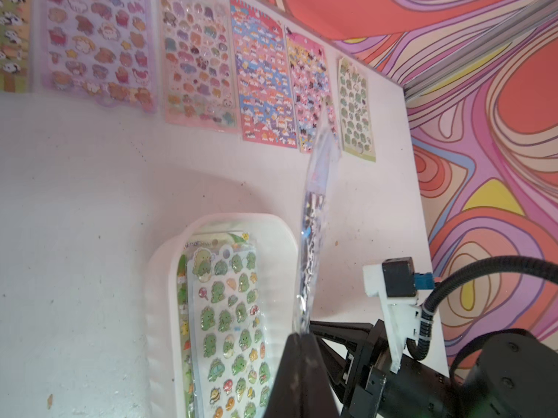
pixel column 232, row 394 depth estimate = 0.275 m.
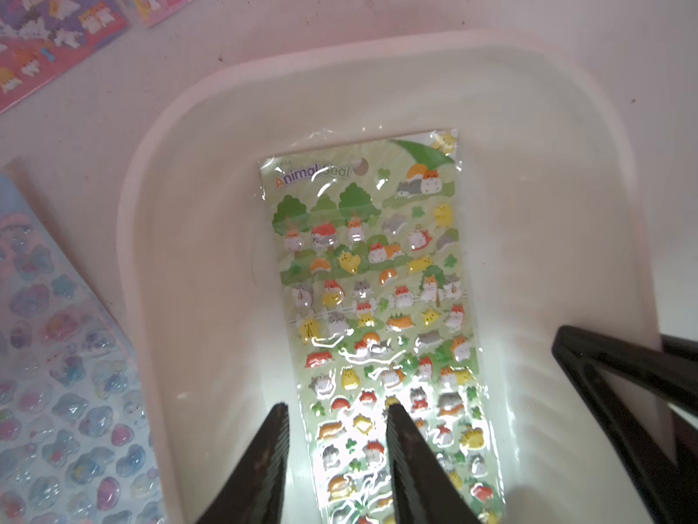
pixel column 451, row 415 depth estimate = 0.163 m.
